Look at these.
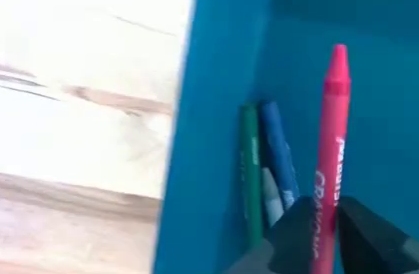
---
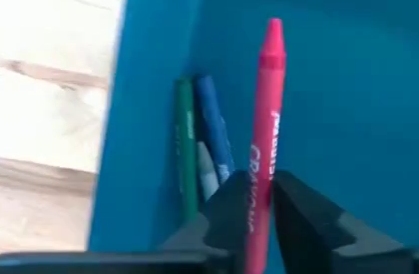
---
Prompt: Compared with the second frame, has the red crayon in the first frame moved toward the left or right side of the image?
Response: right

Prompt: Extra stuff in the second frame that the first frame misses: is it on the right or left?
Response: right

